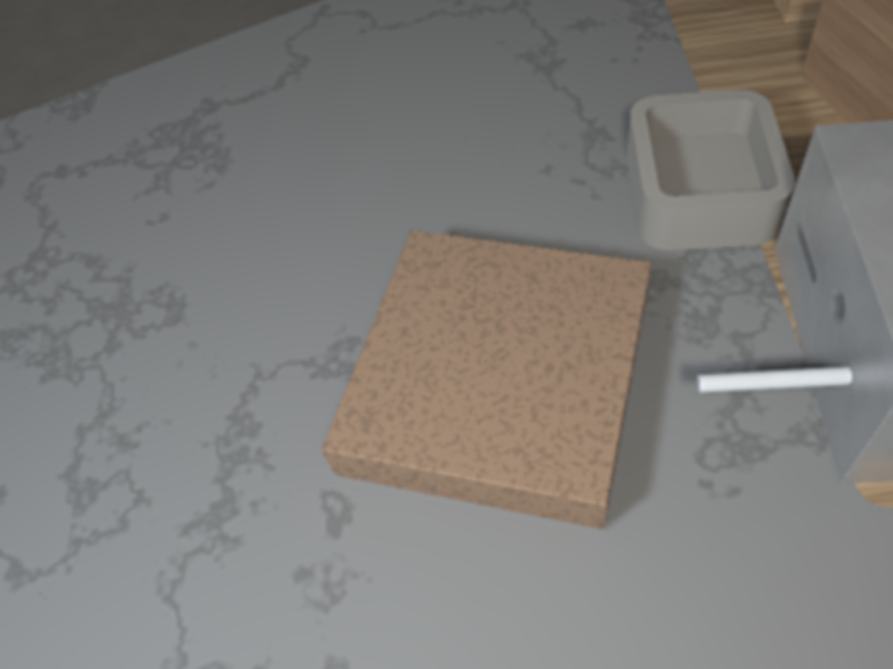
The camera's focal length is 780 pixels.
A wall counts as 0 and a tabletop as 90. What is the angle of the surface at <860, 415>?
About 0 degrees.

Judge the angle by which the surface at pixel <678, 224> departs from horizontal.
About 90 degrees.

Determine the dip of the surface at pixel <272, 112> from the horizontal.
About 0 degrees.

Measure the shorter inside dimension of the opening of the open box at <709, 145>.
About 0.060 m.

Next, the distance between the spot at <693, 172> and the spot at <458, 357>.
About 0.182 m.

